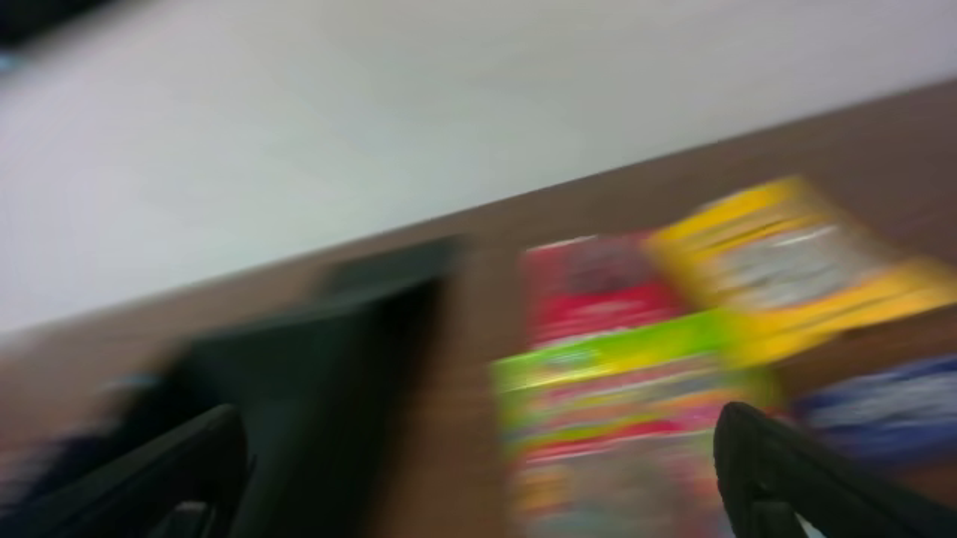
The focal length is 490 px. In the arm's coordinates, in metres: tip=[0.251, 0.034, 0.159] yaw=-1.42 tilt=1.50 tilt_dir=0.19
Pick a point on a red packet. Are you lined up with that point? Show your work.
Red packet: at (603, 293)
Going straight down, the gripper lands: below the picture
Error right in the picture ~ 0.037 m
Error up in the picture ~ 0.234 m
Picture right, in the arm's axes = (cos(yaw), sin(yaw)) = (cos(-1.42), sin(-1.42)) = (0.150, -0.989)
Picture up, in the arm's axes = (-sin(yaw), cos(yaw)) = (0.989, 0.150)
Move = error right * picture right + error up * picture up = 0.037 * (0.150, -0.989) + 0.234 * (0.989, 0.150) = (0.237, -0.001) m
Target = tip + move = (0.251, 0.034) + (0.237, -0.001) = (0.488, 0.033) m
Length of the move = sqrt(0.237**2 + (-0.001)**2) = 0.237 m
Lined up (within 0.02 m)? 0.237 >= 0.02, so no
